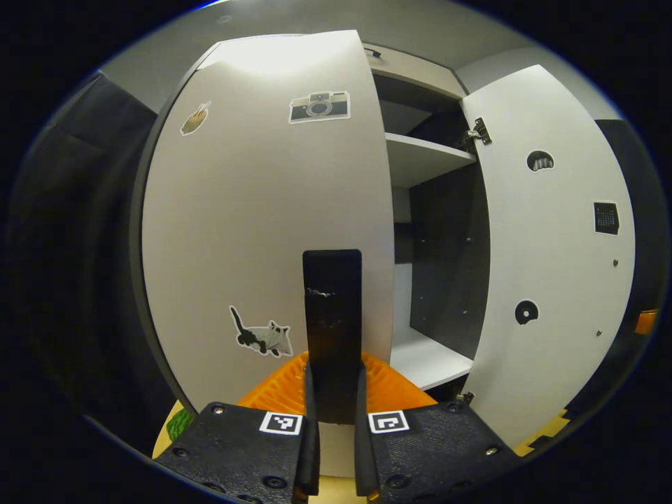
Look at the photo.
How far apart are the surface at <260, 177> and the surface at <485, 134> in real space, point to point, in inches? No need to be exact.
15 inches
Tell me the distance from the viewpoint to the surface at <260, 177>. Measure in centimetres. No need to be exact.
16 centimetres
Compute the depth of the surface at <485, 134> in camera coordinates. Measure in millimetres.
275 millimetres
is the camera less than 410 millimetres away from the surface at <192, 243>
yes
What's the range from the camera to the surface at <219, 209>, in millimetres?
163 millimetres
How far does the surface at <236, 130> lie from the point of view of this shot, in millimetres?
161 millimetres
